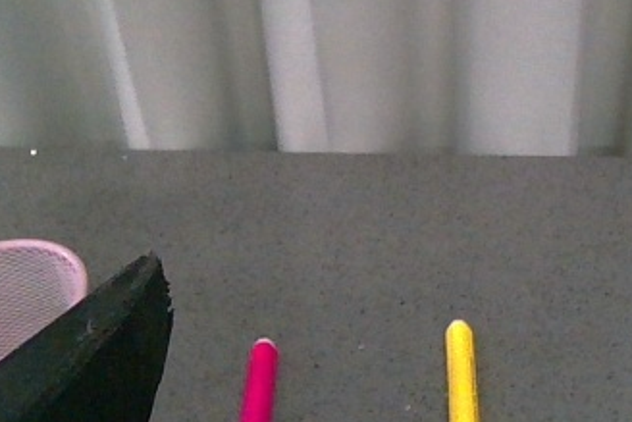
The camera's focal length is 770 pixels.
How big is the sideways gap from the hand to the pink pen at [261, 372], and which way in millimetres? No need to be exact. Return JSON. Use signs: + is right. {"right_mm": -93}
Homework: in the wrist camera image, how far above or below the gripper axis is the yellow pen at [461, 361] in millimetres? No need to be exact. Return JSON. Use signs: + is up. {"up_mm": -272}
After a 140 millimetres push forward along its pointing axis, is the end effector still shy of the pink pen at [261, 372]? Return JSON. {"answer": true}
